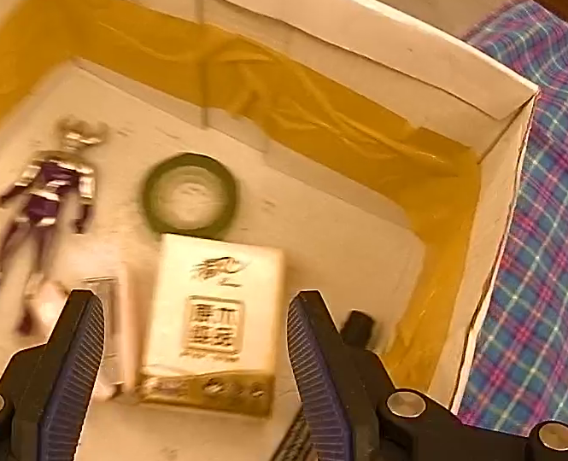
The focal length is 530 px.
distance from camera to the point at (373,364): 4 inches.
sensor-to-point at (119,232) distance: 10 inches.
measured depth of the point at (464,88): 7 inches.
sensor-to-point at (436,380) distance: 6 inches.
